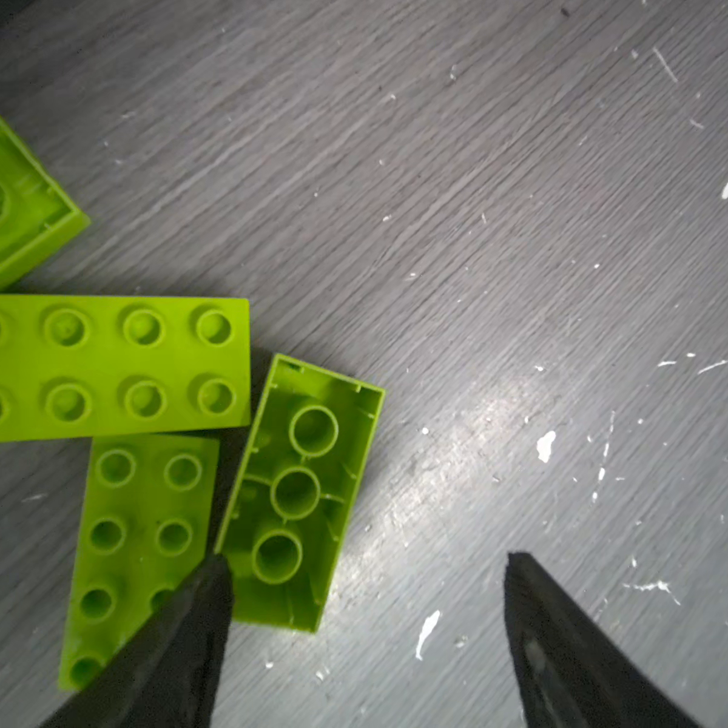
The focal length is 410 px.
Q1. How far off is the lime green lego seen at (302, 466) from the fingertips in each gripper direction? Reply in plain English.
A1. Roughly 1.5 cm to the left, 1.4 cm up and 2.2 cm forward.

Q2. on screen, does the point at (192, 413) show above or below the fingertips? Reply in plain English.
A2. In the camera image, the point at (192, 413) is above the fingertips.

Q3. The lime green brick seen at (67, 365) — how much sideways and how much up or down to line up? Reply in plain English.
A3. Approximately 6.8 cm to the left and 4.2 cm up.

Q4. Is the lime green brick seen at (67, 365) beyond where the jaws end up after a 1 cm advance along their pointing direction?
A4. Yep.

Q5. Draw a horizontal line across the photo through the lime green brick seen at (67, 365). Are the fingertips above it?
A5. Nope.

